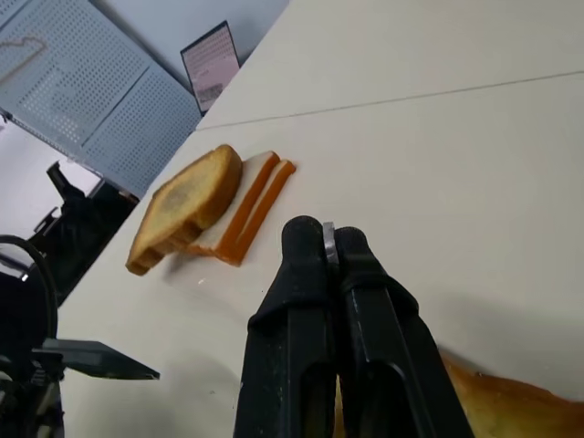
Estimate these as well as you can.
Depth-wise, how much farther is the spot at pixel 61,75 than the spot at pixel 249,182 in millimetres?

895

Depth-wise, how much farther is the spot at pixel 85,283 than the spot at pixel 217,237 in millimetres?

262

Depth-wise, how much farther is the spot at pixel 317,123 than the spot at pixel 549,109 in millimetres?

169

